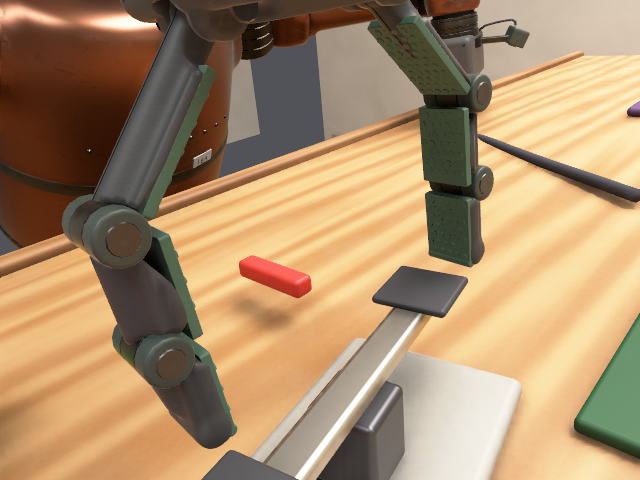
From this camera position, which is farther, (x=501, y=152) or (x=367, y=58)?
(x=367, y=58)

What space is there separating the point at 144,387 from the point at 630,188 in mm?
402

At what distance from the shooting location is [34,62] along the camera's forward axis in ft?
2.114

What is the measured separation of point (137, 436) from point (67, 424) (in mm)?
40

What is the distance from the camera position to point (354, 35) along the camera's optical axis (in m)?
3.259

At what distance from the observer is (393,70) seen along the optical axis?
3.162m

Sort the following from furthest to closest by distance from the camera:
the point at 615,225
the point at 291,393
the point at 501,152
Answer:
the point at 501,152, the point at 615,225, the point at 291,393

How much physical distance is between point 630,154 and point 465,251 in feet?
1.406

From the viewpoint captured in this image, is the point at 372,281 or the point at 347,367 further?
the point at 372,281

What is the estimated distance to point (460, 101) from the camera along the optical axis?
0.728 feet

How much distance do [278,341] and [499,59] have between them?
276.9 cm

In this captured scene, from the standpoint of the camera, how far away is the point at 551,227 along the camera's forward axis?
41.6cm

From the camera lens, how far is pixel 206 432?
0.165 meters

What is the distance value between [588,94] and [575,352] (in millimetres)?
741

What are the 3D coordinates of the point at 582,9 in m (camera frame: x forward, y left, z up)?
(2.383, -1.187, 1.042)

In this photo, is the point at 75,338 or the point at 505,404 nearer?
the point at 505,404

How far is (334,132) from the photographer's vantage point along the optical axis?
12.006ft

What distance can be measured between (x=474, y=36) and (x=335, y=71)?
113.28 inches

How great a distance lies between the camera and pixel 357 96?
3413mm

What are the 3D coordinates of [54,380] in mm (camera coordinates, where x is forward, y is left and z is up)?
(292, 147, -78)

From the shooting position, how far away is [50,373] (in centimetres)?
29.9

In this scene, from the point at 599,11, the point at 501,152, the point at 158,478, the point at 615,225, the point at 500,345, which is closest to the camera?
the point at 158,478

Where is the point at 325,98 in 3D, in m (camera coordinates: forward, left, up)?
(3.603, -0.038, 0.967)
